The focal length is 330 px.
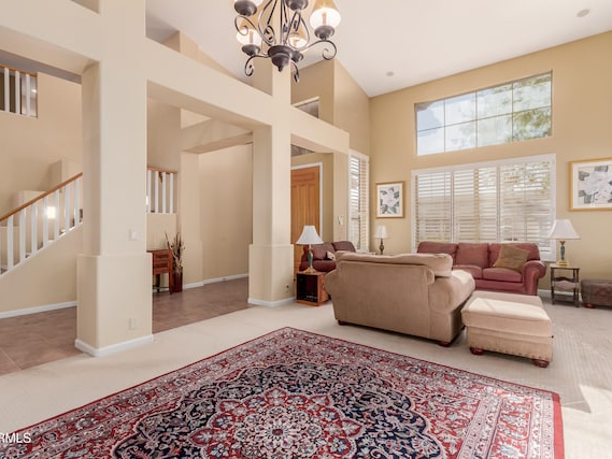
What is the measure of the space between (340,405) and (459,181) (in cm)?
586

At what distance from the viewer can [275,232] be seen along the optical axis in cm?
513

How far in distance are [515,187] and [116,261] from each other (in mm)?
6622

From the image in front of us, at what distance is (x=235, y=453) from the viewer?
1709 millimetres

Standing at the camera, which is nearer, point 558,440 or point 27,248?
point 558,440

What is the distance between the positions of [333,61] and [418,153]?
2.67 m

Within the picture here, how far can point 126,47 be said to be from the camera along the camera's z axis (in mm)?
3216

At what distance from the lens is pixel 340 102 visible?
6.91m

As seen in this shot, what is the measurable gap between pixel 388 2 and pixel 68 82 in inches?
243

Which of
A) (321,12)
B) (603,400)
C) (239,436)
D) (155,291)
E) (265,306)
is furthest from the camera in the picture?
(155,291)

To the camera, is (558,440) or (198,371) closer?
(558,440)

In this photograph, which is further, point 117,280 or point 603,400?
point 117,280

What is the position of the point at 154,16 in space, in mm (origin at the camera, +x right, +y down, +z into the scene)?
(-2737, -3838, 5870)

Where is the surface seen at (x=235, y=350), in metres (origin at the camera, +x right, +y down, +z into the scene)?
(-0.69, 1.17, 3.16)

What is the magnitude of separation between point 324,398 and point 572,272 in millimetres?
5473

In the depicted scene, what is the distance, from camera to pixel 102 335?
3021mm

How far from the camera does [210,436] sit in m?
1.83

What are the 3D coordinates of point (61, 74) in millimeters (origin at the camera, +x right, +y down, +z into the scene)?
(-5771, -3657, 7637)

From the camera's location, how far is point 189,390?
236cm

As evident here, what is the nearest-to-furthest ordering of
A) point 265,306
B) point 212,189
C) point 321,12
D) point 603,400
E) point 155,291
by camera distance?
point 603,400, point 321,12, point 265,306, point 155,291, point 212,189

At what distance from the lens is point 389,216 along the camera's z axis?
24.9 feet

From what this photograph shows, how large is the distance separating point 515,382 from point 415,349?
2.86 ft

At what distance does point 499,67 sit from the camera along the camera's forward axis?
6460 mm
